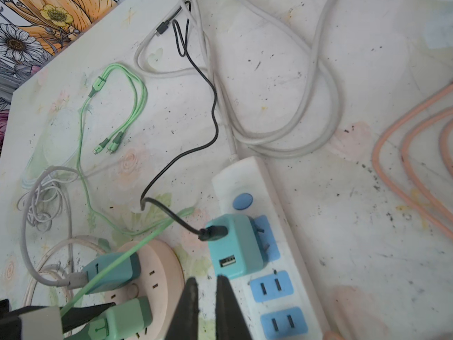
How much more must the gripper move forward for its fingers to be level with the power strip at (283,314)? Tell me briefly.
4.7 cm in the pointing direction.
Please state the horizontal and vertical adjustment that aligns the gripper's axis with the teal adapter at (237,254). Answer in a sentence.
Go 2.3 cm right and 4.2 cm down.
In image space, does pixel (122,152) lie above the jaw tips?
Yes.
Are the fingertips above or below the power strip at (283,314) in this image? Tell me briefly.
The fingertips appear above the power strip at (283,314) in the image.
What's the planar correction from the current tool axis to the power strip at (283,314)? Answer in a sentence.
The gripper should go 6.1 cm right and 9.4 cm down.
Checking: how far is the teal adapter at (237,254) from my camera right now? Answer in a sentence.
I'd say 16.2 cm.
